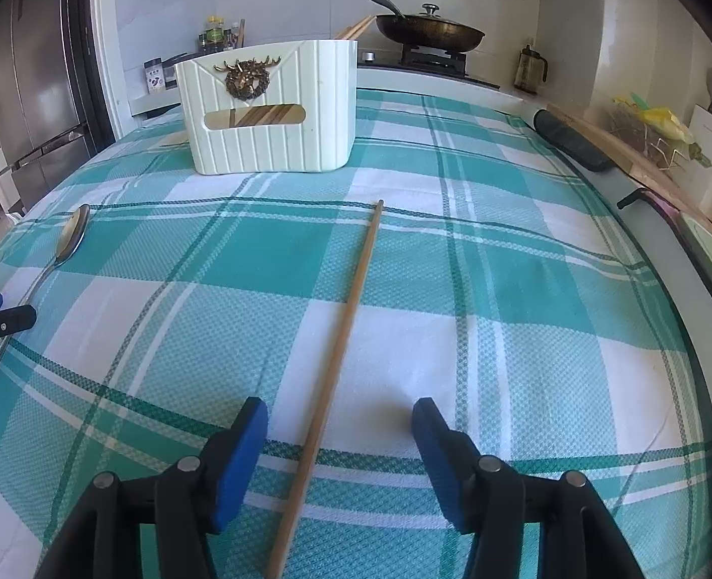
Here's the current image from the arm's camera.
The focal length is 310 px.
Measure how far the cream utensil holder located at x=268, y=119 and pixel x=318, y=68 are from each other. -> 63 millimeters
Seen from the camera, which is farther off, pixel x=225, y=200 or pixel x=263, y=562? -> pixel x=225, y=200
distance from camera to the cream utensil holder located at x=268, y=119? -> 230 millimeters
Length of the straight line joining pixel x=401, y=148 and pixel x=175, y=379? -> 313 millimeters
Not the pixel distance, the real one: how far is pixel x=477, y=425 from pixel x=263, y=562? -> 101 millimeters
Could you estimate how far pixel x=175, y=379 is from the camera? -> 120 millimeters
